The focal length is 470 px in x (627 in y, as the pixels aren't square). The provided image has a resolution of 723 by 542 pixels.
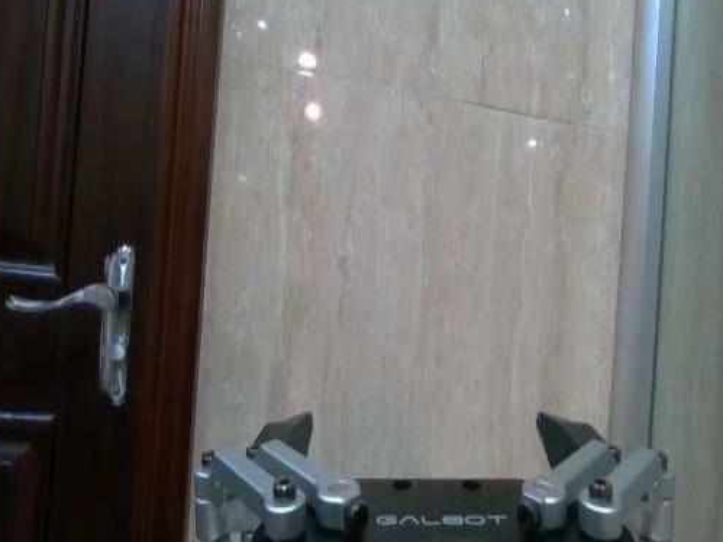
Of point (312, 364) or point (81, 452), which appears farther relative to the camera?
point (81, 452)

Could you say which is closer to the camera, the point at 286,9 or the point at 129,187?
the point at 286,9

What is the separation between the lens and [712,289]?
558 mm

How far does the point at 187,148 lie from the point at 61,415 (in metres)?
0.31

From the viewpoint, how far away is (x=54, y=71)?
1.983 feet

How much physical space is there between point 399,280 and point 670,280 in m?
0.34

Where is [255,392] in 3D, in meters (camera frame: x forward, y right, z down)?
(0.530, -0.116, 0.101)

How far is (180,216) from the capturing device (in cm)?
50.8

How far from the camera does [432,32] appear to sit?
0.55 metres

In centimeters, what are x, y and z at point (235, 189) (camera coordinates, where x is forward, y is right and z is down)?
(52.9, -13.8, -6.8)

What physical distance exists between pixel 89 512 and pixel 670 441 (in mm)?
731

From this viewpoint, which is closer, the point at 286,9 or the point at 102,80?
the point at 286,9

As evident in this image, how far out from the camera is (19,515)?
60.0cm

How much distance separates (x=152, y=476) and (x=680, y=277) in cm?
63.3

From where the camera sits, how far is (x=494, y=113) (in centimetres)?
55.7

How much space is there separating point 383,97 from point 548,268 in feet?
0.84

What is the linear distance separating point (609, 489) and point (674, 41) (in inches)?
22.88

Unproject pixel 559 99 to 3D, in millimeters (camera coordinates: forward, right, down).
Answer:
(564, 249, -161)

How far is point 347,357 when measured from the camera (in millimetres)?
540

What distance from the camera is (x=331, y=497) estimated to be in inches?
5.04

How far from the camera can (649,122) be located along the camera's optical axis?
0.55 metres
